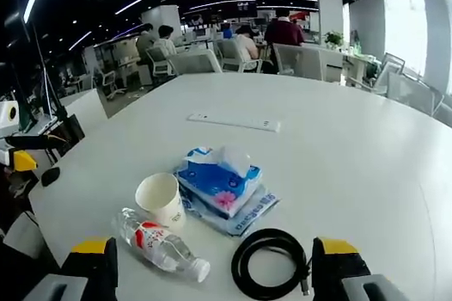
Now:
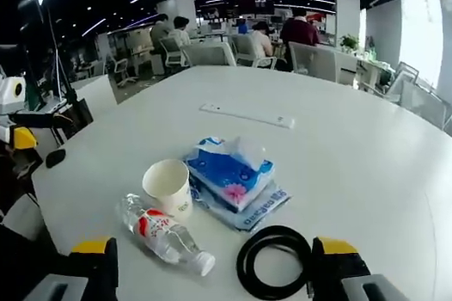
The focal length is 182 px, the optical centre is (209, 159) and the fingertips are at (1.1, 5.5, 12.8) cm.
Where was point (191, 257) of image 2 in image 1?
[187, 264]
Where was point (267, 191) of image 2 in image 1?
[256, 196]
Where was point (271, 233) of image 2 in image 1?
[263, 236]
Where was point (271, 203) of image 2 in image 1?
[260, 207]
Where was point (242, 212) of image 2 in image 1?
[233, 218]
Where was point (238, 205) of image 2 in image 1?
[229, 212]
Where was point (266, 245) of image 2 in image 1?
[259, 248]
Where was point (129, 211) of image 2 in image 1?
[125, 225]
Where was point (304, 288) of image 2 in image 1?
[299, 287]
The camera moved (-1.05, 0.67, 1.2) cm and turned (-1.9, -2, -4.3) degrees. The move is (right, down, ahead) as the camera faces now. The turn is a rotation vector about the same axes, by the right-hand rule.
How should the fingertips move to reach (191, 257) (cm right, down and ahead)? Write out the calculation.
Same point in image 1: (187, 264)
Lens distortion: too large to triangulate
Depth ≈ 22.5 cm
Right of the camera ≈ -2.4 cm
Down from the camera ≈ 13.5 cm
Offset = (right, down, depth) − fingertips = (-2.4, 13.5, 22.5) − (1.1, 5.5, 12.8) = (-3.5, 8.0, 9.7) cm
Would the fingertips close on that exact spot? no
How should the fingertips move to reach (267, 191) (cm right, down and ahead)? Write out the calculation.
Same point in image 1: (256, 196)
Lens distortion: small
Without the rotation = (256, 196) rotated by (1.9, 2, 4.3) degrees = (260, 194)
Parallax in x = 260 − 267 = -7 px, too small to triangulate
Depth ≈ 29.6 cm
Right of the camera ≈ 10.0 cm
Down from the camera ≈ 5.4 cm
Offset = (right, down, depth) − fingertips = (10.0, 5.4, 29.6) − (1.1, 5.5, 12.8) = (8.9, -0.1, 16.8) cm
Would the fingertips close on that exact spot? no
